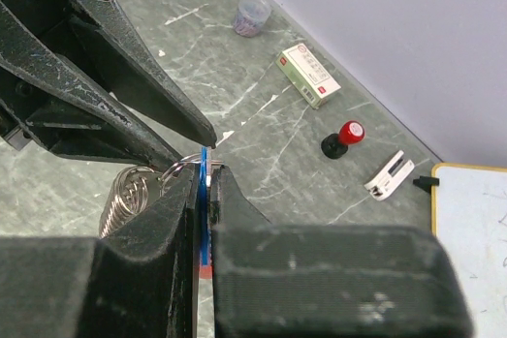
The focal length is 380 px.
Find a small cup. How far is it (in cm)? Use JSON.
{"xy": [253, 9], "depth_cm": 68.2}
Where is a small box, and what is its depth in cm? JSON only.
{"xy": [302, 69], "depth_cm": 66.6}
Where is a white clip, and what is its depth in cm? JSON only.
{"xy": [391, 175], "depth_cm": 62.8}
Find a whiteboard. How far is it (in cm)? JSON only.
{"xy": [480, 202], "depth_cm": 60.8}
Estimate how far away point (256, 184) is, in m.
0.581
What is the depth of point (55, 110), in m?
0.179
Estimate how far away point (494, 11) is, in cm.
54.0
